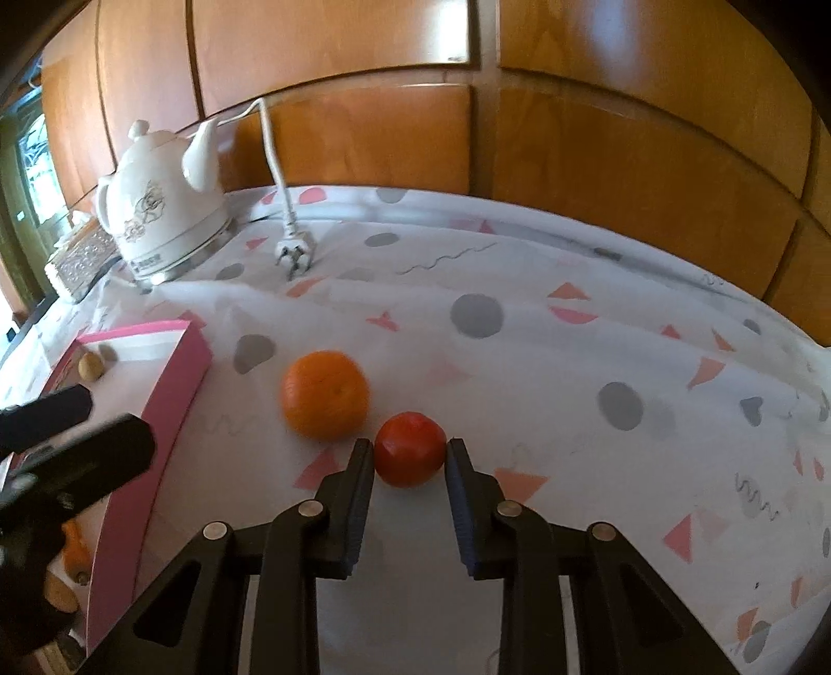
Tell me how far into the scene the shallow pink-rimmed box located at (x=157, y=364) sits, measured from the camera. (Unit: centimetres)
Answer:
approximately 17.7 cm
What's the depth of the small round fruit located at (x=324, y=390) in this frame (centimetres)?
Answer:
approximately 12.7 cm
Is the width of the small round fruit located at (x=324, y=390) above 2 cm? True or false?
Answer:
true
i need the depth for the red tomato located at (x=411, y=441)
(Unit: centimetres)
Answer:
approximately 11.4 cm
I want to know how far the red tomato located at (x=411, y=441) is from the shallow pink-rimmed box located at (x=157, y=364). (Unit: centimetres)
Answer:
approximately 19.2 cm
